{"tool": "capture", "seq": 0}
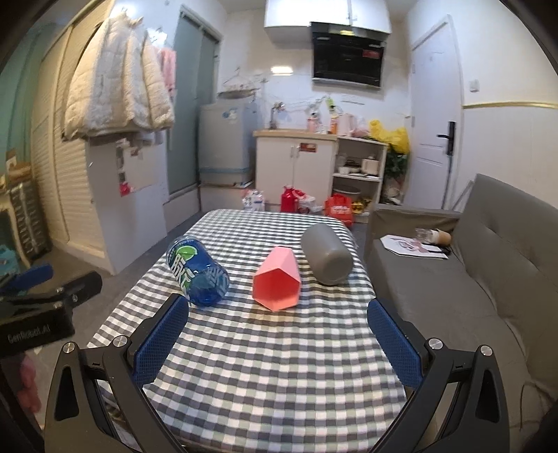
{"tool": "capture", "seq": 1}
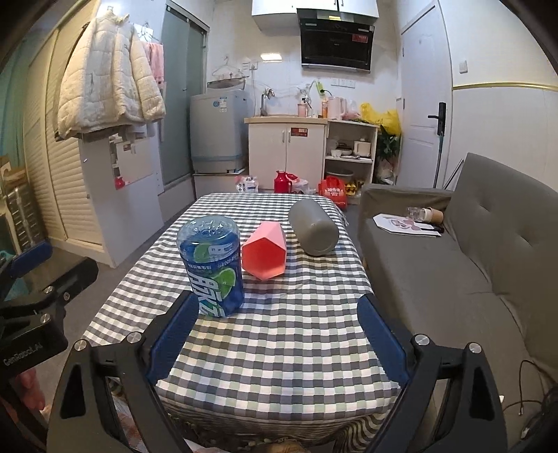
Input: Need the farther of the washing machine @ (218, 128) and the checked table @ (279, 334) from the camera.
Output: The washing machine
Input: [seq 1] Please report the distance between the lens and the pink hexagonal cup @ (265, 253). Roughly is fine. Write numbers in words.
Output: Twenty-nine centimetres
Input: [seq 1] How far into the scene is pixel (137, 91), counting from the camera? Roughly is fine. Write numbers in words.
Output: Seventy-seven centimetres
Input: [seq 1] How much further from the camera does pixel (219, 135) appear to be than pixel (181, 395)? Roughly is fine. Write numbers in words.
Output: One hundred sixty-two centimetres
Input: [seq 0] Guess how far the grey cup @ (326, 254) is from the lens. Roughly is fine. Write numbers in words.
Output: Thirty-two centimetres
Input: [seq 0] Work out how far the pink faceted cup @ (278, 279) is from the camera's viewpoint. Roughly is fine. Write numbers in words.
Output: Twenty-seven centimetres
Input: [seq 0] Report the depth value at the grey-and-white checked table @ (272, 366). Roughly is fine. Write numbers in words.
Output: Twenty centimetres
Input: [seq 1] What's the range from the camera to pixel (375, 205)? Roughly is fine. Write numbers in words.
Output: One hundred two centimetres
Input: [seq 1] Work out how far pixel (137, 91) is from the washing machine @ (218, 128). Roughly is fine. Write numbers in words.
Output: One hundred centimetres
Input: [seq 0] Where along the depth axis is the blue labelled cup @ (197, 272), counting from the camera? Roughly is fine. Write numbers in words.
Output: Twenty-five centimetres
